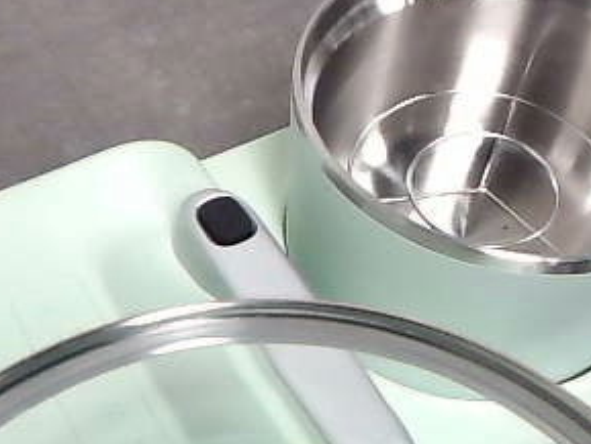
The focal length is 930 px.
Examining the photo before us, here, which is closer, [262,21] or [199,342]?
[199,342]

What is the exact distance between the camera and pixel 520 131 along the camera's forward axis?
397mm

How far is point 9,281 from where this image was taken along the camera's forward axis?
1.115 ft

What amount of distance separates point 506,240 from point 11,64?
31.2cm

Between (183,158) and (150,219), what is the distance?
0.036 metres

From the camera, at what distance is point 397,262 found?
30.9 centimetres

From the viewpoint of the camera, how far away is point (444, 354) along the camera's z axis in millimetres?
181

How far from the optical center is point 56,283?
1.116 ft

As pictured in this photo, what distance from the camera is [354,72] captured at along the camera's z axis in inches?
14.51

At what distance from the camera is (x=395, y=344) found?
185mm

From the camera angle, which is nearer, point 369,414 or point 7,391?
point 7,391

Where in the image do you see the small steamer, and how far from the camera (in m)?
(522,136), 0.397 m

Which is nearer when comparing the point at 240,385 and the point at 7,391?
the point at 7,391

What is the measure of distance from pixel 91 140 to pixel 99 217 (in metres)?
0.155

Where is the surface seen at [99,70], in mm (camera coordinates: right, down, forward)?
(-113, -87, 542)

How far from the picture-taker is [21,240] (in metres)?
0.352

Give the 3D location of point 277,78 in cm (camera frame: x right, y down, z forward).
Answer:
(-1.1, -8.2, 54.5)

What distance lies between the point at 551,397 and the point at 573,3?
0.785ft
